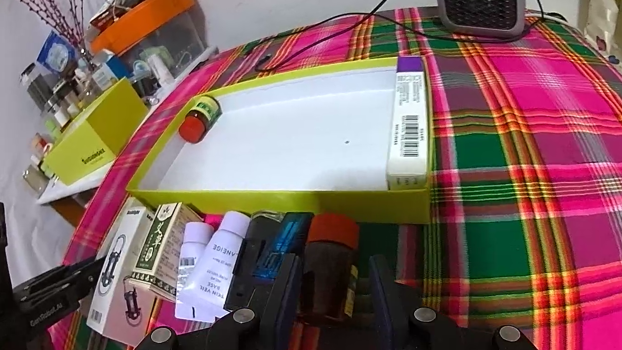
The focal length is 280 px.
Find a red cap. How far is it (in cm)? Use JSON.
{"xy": [333, 228], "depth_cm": 14.4}
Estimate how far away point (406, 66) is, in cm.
20.7
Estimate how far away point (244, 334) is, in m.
0.071
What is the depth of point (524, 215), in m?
0.143
